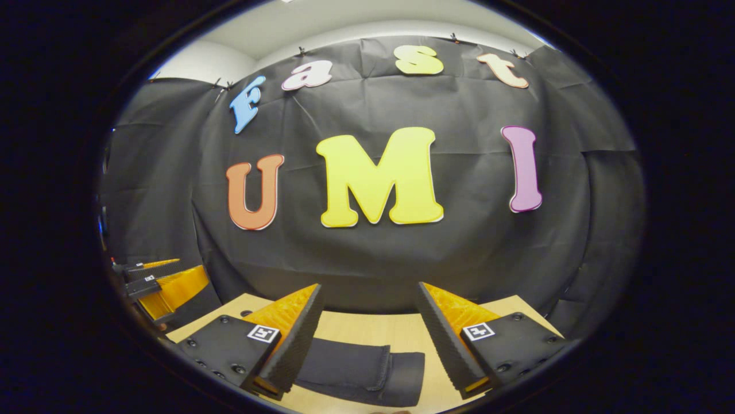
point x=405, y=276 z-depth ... 57.5 centimeters
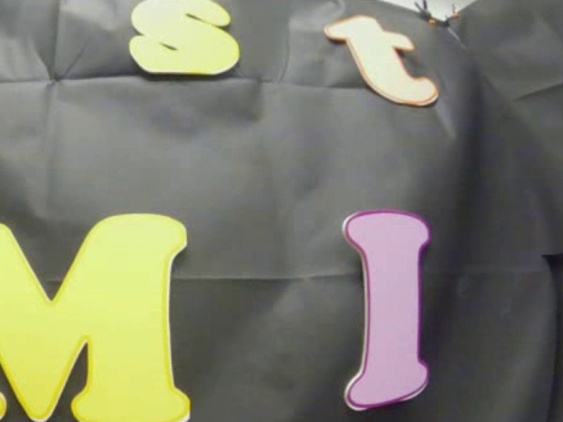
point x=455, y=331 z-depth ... 64.6 centimeters
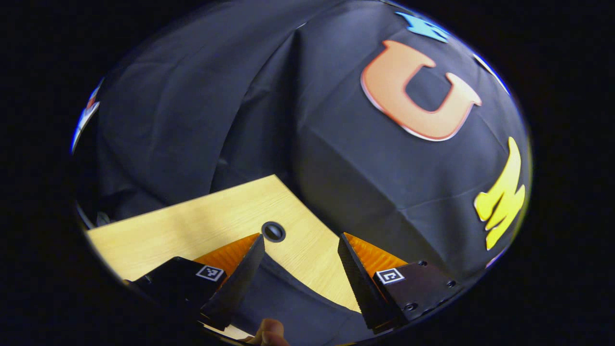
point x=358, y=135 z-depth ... 32.9 centimeters
